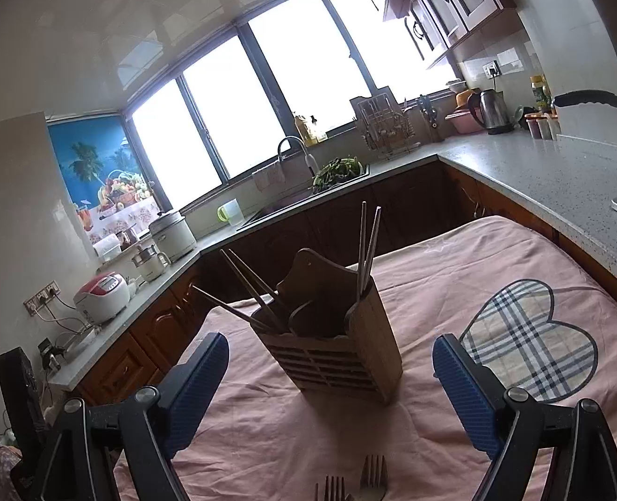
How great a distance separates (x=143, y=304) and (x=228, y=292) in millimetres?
629

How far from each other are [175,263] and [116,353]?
0.835 m

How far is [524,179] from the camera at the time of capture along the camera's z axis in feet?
1.682

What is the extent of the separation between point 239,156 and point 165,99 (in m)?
0.925

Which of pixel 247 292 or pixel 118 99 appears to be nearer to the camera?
pixel 247 292

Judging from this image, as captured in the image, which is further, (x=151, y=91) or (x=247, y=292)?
(x=151, y=91)

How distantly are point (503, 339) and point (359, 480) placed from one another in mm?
228

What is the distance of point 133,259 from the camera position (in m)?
1.499

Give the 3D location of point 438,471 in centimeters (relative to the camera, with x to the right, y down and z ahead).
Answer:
(11.3, 20.1, 18.3)

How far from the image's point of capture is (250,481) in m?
0.253

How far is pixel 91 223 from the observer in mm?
1609

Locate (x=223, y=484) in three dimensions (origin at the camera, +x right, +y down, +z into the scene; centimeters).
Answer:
(-11.1, 28.7, 25.6)

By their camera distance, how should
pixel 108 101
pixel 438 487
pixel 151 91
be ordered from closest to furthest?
pixel 438 487
pixel 108 101
pixel 151 91

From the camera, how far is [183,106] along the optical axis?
6.703ft

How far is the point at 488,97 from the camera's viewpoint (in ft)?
3.344

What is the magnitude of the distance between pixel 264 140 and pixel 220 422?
6.672 ft

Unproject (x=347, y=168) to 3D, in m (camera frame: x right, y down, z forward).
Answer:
(0.211, -0.448, 1.515)

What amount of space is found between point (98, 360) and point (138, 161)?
197.6cm

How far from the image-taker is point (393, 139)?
1531 millimetres

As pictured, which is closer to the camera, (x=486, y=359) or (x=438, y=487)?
(x=438, y=487)

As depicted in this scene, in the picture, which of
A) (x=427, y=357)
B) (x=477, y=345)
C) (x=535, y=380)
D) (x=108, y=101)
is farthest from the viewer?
(x=108, y=101)

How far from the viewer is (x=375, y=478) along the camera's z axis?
206 millimetres

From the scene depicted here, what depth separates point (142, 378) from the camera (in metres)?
1.006
